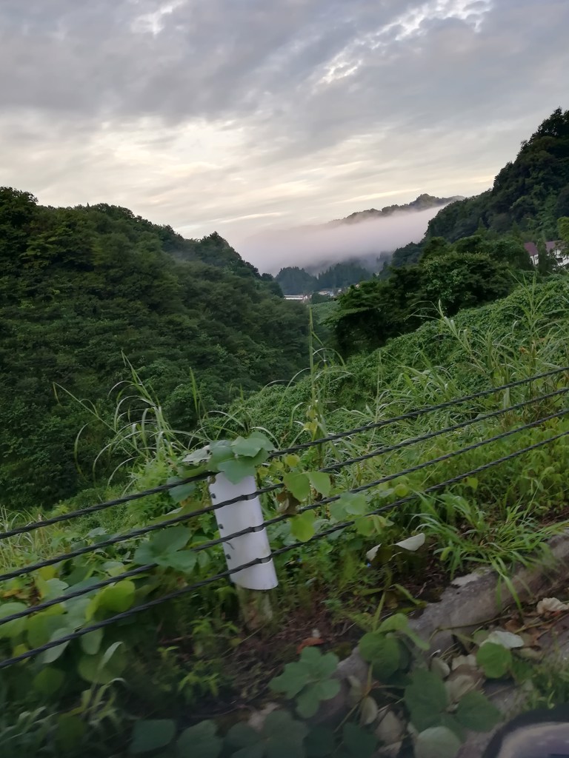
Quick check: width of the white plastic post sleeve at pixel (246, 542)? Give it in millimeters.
169 mm.
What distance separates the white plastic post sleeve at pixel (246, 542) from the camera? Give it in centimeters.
333 cm.
